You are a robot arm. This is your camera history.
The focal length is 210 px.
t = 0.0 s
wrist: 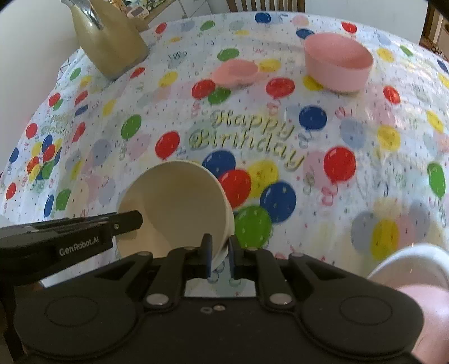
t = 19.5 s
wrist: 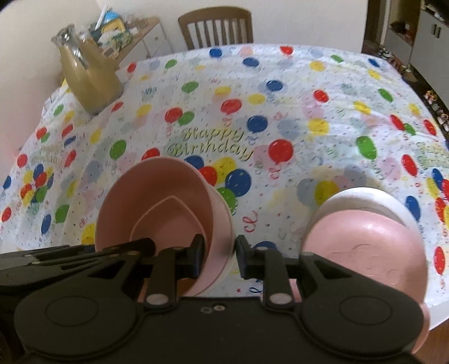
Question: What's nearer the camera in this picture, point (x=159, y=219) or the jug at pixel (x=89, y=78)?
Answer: point (x=159, y=219)

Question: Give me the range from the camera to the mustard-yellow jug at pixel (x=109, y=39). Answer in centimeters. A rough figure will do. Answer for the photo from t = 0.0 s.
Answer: 33 centimeters

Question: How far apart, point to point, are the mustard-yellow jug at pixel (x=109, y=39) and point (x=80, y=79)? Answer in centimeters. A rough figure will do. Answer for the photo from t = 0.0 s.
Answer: 20 centimeters

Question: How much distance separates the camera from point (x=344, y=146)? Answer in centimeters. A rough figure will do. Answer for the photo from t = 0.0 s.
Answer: 23 centimeters

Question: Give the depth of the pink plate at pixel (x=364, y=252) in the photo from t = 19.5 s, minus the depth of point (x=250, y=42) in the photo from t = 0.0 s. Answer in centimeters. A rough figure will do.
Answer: -12 centimeters

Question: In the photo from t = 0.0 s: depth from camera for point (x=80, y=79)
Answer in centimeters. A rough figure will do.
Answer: 45 centimeters

